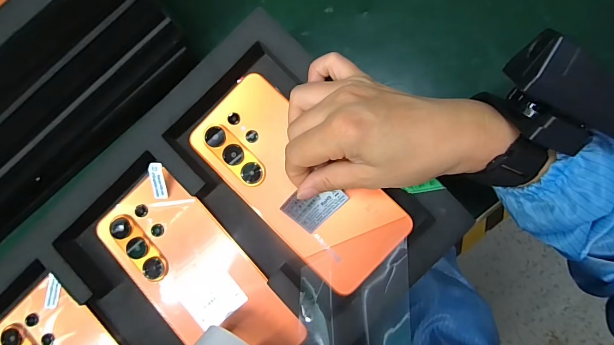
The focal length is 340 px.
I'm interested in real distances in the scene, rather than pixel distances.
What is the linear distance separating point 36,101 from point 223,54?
0.428ft

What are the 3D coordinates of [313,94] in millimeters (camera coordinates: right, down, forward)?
(5, -51, 221)

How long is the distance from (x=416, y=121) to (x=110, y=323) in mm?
273

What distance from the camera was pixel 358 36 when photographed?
0.31 m

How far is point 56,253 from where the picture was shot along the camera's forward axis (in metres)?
0.26

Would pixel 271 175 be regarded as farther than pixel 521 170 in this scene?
Yes

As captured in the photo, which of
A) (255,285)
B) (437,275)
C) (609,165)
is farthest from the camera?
(437,275)

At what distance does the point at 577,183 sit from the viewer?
19.0 centimetres

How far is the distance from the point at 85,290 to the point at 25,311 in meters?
0.06

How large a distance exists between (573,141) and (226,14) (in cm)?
28.8

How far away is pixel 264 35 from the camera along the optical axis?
250 millimetres

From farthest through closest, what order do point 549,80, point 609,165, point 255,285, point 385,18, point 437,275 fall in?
point 437,275 > point 385,18 > point 255,285 > point 609,165 > point 549,80

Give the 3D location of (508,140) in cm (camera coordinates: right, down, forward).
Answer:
(11.5, -1.8, 19.0)

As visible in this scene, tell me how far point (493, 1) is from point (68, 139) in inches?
15.07

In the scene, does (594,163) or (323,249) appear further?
(323,249)

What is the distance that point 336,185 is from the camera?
221 mm

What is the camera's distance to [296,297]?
23.6 cm

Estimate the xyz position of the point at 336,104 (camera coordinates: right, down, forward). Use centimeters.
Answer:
(1.8, -4.1, 19.9)

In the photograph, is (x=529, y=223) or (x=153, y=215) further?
(x=153, y=215)

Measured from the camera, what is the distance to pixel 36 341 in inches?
10.52

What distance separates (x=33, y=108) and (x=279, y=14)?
0.21 m

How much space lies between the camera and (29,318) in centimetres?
27.0

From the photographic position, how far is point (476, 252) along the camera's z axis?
97.1 cm
